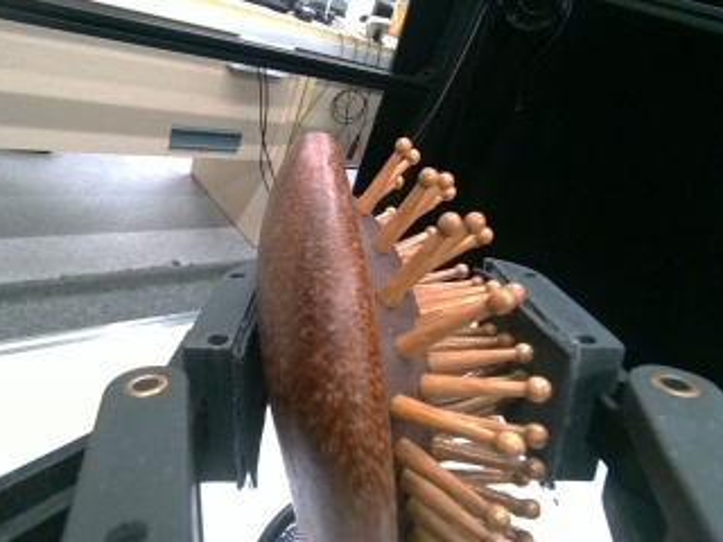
point (105, 224) depth value	1.5 m.
Euclidean distance point (105, 224) to point (229, 190)	0.5 m.
distance to point (229, 190) minus distance to point (617, 285)	0.5 m.
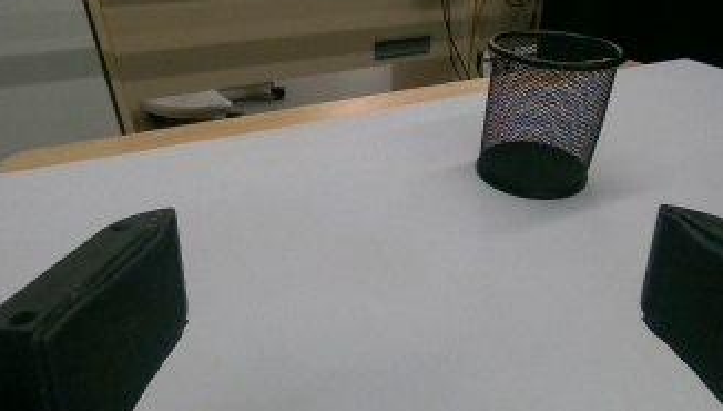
point (575, 67) depth value	0.3 m.
Euclidean distance point (191, 58) to point (358, 89)	1.0 m.
distance to point (191, 58) minus distance to point (200, 323)	1.1 m.
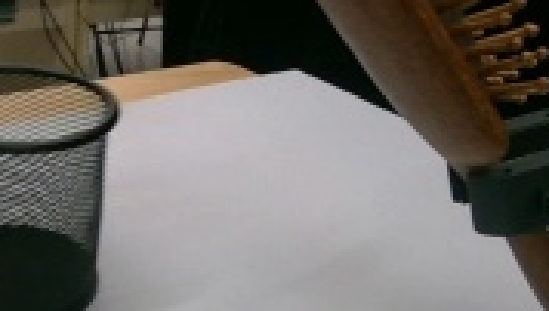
point (254, 201) depth value	0.4 m.
Euclidean distance point (13, 75) to point (254, 201)	0.2 m.
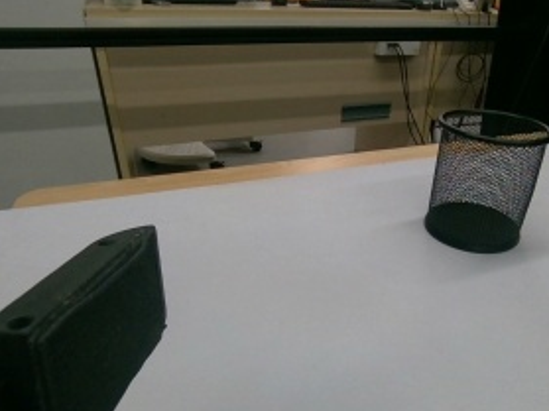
point (514, 91) depth value	1.4 m.
Euclidean distance point (433, 103) to point (266, 258)	1.6 m.
